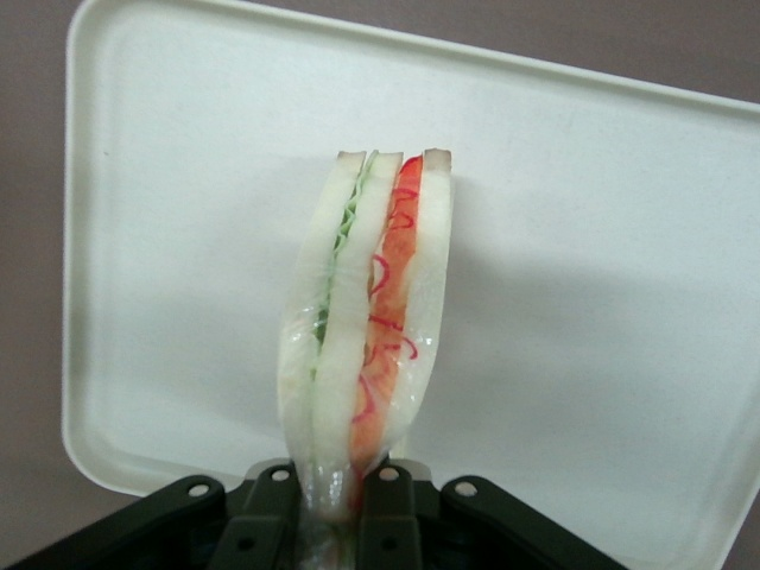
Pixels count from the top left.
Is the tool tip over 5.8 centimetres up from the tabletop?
yep
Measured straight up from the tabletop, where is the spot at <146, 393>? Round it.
It's 0 centimetres up.
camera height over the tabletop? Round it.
It's 23 centimetres up.
